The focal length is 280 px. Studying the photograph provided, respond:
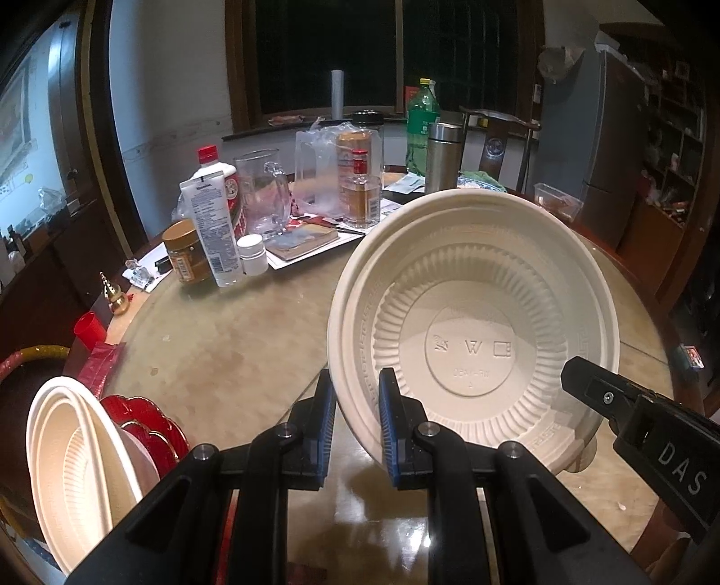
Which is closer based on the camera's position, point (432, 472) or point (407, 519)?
point (432, 472)

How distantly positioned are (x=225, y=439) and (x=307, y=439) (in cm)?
20.8

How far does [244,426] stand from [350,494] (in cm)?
12.1

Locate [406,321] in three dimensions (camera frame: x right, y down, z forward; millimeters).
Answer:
(28, 9, 152)

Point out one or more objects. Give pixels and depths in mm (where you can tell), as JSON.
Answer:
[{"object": "cream ribbed disposable bowl", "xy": [473, 333], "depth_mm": 150}, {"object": "stacked bowls", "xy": [77, 446]}, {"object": "round glass-topped table", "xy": [216, 351]}, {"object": "red scalloped plate", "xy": [149, 432], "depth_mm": 158}, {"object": "steel flask", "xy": [443, 155], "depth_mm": 433}, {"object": "clear glass mug", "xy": [263, 194]}]

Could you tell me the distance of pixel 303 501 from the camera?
0.615ft

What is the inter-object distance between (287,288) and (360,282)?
0.286 meters

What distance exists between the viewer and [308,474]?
6.3 cm

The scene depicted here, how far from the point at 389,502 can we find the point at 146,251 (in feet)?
2.192

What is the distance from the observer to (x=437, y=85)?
1204 millimetres

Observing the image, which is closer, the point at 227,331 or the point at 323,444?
the point at 323,444

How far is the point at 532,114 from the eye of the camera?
1.173m

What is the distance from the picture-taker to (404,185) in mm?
600

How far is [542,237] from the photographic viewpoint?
4.82 inches

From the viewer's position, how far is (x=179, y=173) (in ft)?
4.172

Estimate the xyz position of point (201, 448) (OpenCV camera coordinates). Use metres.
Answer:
(-0.046, 0.042, 0.065)

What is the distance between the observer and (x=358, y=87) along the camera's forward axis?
1193 mm

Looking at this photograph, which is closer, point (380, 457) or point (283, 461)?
point (283, 461)
